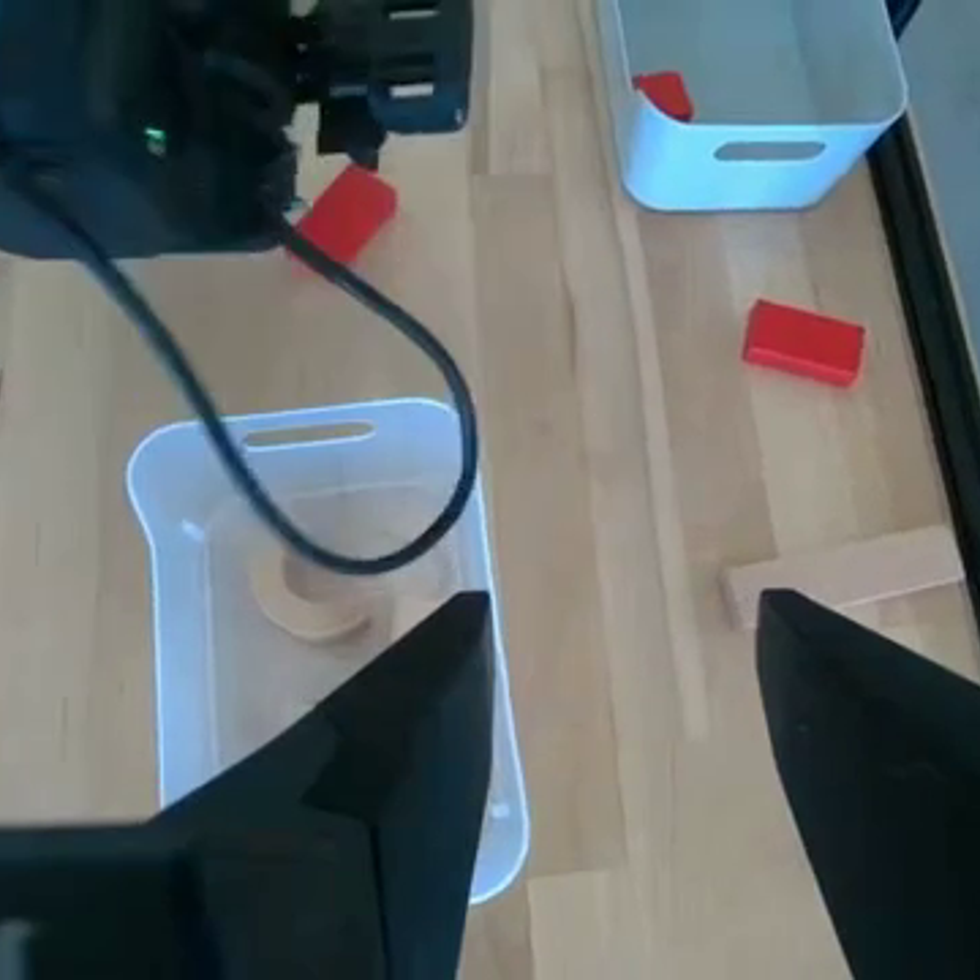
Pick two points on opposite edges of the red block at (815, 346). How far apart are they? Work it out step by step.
Physical span ≈ 6.3 cm
Edges: (748, 329), (862, 358)
Span in pixels = √((862 − 748)² + (358 − 329)²) = 118 px
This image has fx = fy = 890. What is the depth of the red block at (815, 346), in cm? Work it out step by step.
Distance from the camera = focal length × physical span ÷ span in pixels = 890 × 6.3 ÷ 118 = 47.5 cm
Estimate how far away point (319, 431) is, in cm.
42.8
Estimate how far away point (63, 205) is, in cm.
24.5
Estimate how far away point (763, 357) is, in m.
0.48
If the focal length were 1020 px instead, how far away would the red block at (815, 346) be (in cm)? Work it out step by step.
Distance from the camera = focal length × physical span ÷ span in pixels = 1020 × 6.3 ÷ 118 = 54.5 cm
